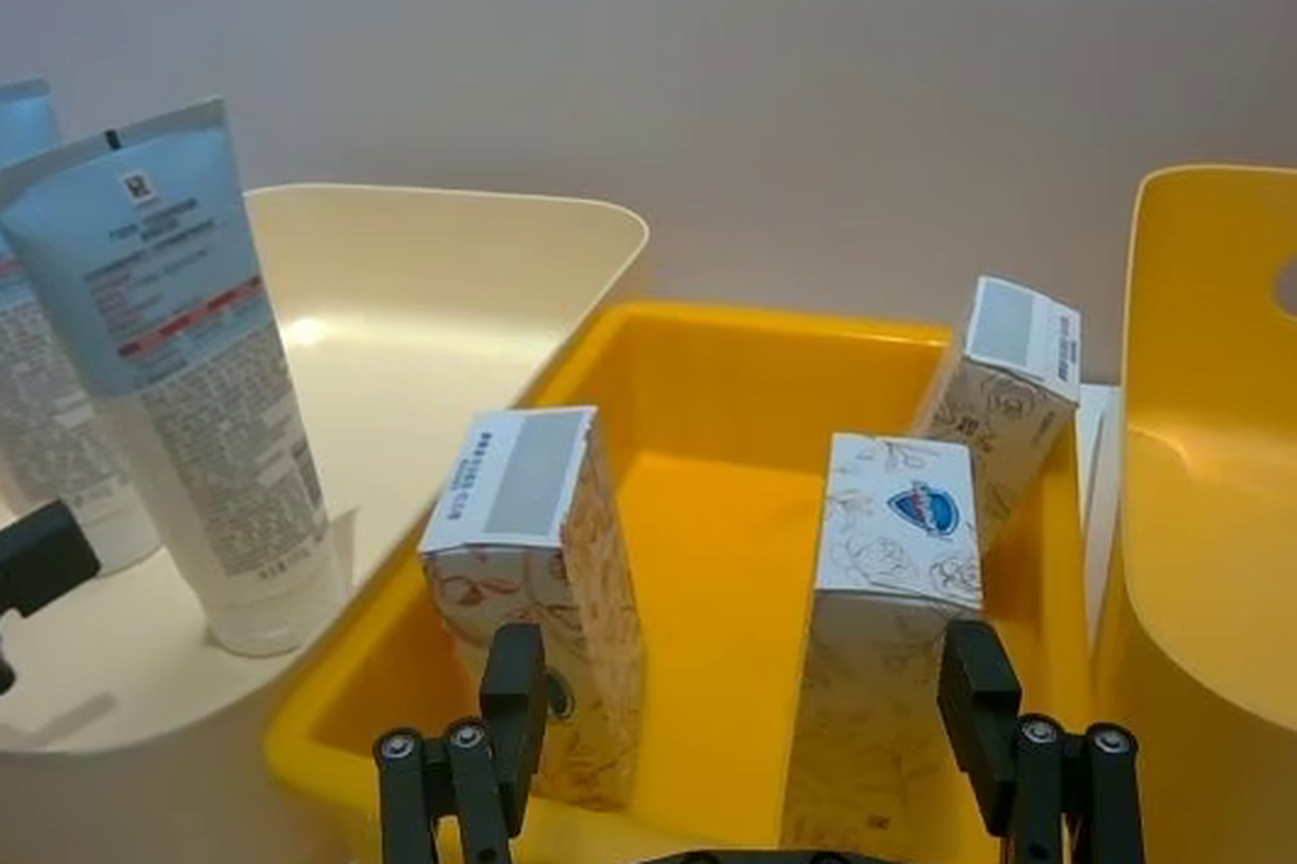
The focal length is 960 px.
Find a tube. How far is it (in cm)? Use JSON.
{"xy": [125, 220], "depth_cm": 25.8}
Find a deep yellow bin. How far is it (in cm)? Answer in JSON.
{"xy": [723, 402], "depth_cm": 39.8}
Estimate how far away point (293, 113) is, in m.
0.52
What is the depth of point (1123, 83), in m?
0.39
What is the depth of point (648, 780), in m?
0.28
